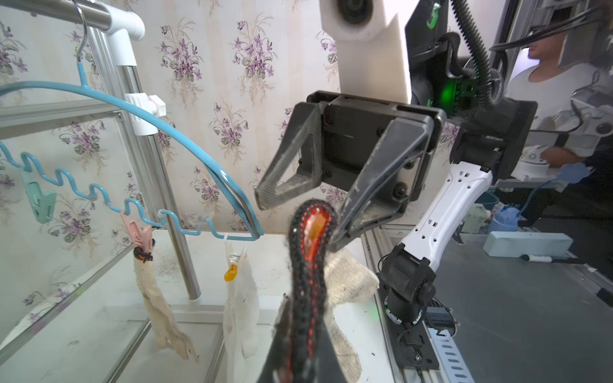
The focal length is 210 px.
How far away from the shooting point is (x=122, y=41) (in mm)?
253

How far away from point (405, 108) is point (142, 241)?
1.118ft

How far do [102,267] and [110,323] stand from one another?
0.218 meters

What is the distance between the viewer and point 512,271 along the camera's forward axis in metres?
0.555

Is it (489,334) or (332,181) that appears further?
(489,334)

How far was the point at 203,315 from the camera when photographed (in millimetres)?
439

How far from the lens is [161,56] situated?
61.0 cm

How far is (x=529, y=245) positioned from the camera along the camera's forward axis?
584 millimetres

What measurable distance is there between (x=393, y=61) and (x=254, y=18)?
0.569 m

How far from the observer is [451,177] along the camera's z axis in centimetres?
39.5

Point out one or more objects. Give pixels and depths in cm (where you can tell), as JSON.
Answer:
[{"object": "pink peg", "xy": [140, 234], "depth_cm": 29.0}, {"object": "white glove", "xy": [240, 308]}, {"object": "beige glove", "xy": [162, 312], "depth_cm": 33.7}, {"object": "mint-green peg", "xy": [42, 204]}, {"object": "clear peg", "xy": [235, 255]}]

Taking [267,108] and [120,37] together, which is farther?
[267,108]

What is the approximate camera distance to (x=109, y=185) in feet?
2.096

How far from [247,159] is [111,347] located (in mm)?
513

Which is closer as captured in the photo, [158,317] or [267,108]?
[158,317]

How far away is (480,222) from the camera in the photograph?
685mm

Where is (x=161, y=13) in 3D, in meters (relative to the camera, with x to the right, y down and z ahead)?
(-0.374, -0.435, 0.570)

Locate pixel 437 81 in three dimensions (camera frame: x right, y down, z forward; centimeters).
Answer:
(13.1, -9.7, 20.8)
